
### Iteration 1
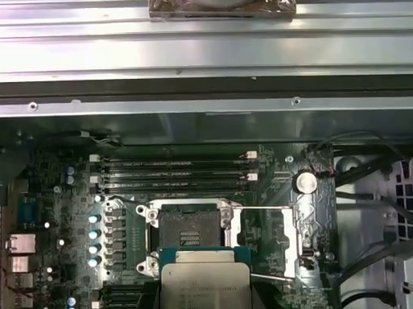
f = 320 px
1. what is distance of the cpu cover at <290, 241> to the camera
11.7in

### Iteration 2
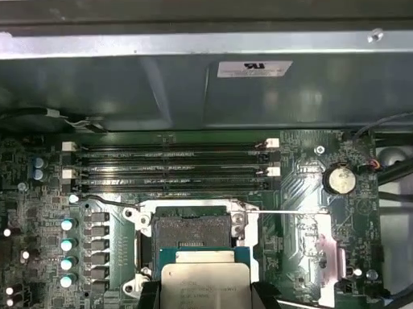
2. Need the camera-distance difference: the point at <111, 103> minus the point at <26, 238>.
-1.8in
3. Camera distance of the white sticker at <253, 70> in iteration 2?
5.6in
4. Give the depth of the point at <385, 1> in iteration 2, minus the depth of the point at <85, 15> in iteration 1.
-9.5in
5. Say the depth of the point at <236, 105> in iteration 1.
6.7in
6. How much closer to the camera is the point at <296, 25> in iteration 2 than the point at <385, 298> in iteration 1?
8.4in
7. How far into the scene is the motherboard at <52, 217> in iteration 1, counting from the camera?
11.8in
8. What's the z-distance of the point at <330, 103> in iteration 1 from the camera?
6.8in
